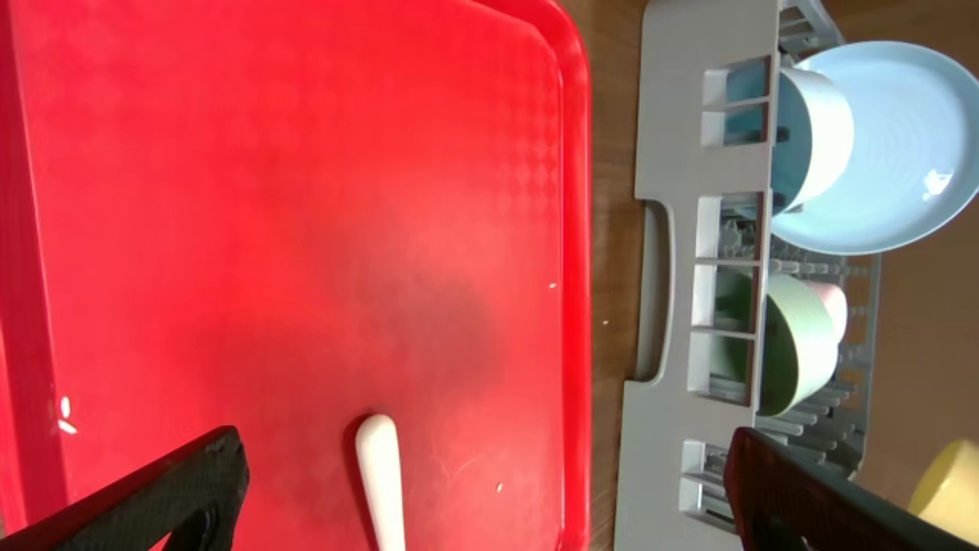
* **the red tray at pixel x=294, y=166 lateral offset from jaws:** left: 3.3 inches
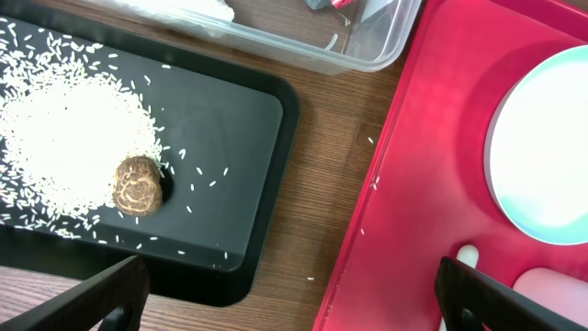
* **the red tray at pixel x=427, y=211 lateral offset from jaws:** right: 5.1 inches
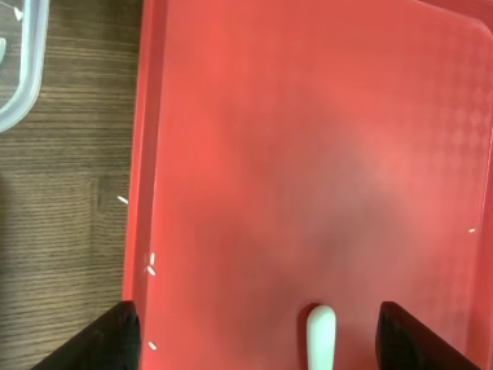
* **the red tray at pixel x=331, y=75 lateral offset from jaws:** right: 1.8 inches
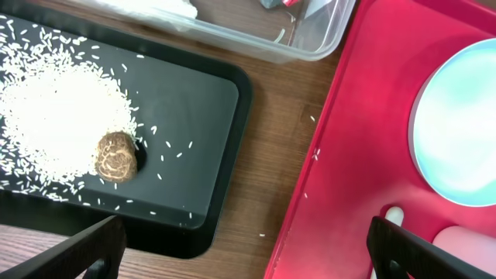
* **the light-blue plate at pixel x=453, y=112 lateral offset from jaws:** right: 9.3 inches
